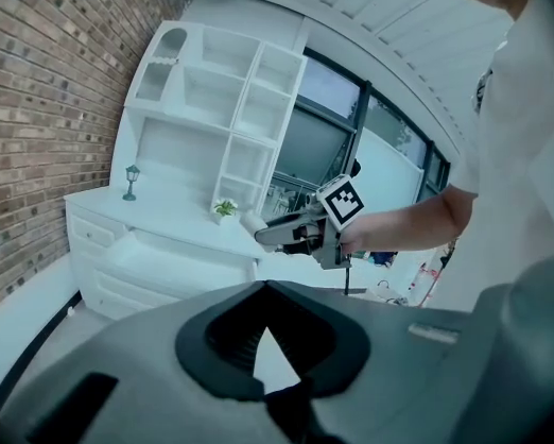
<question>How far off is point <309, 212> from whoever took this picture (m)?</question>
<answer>0.297</answer>
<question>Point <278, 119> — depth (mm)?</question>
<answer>982</answer>
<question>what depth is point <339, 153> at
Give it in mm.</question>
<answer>1721</answer>
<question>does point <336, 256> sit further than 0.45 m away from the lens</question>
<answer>No</answer>
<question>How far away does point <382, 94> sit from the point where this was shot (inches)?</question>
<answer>60.5</answer>
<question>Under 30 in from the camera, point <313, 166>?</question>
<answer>No</answer>
